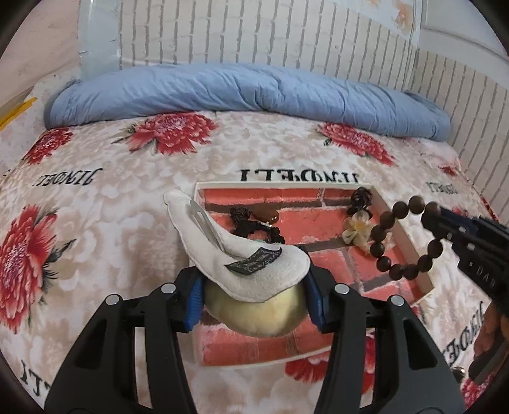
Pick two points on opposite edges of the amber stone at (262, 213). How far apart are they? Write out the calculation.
Real size ≈ 4.3 cm
Edges: (251, 210), (279, 218)
Size in the image = √((279 - 251)² + (218 - 210)²) = 29 px
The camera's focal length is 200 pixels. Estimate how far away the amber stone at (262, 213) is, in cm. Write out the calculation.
Distance from the camera = focal length × real size / size in the image = 200 × 4.3 / 29 = 29.7 cm
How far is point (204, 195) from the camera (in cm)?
29.4
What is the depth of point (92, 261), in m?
0.193
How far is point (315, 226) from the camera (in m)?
0.292
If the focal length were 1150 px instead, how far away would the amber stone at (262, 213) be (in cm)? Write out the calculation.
Distance from the camera = focal length × real size / size in the image = 1150 × 4.3 / 29 = 170.5 cm
